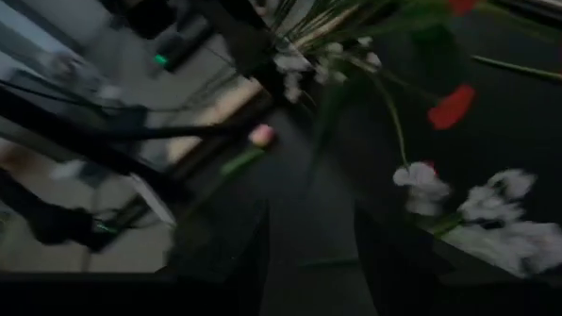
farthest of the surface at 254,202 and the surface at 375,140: The surface at 254,202
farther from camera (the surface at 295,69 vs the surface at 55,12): The surface at 55,12
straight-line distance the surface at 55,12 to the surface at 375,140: 5.86 metres
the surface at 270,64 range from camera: 0.64 metres
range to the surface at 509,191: 0.35 metres
